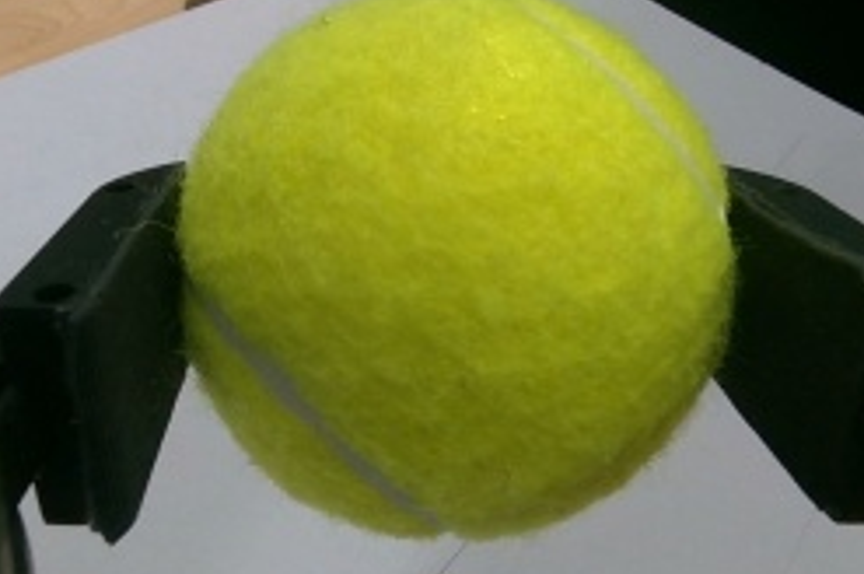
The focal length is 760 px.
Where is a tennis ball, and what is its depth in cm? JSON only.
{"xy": [452, 239], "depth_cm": 7.7}
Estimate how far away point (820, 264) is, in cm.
8.4
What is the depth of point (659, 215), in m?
0.083
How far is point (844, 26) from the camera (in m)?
0.825
